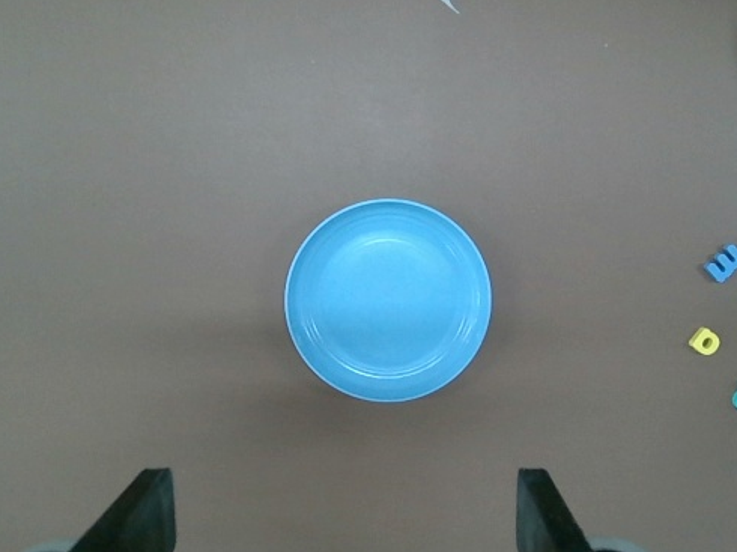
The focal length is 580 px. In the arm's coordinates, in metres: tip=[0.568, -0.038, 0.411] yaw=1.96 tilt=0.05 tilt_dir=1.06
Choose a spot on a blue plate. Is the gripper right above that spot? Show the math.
Blue plate: pixel (387, 285)
Spot straight below the gripper: (360, 271)
Gap right in the picture ≈ 0.026 m
Gap up in the picture ≈ -0.014 m
Picture right, in the arm's axes = (cos(yaw), sin(yaw)) = (cos(1.96), sin(1.96)) = (-0.379, 0.925)
Picture up, in the arm's axes = (-sin(yaw), cos(yaw)) = (-0.925, -0.379)
Move = gap right × picture right + gap up × picture up = 0.026 × (-0.379, 0.925) + (-0.014) × (-0.925, -0.379) = (0.003, 0.029) m
Target = tip + move = (0.568, -0.038) + (0.003, 0.029) = (0.571, -0.009) m
Distance to move = √(0.003² + 0.029²) = 0.029 m
Lined up (within 0.02 m)? 0.029 ≥ 0.02, so no
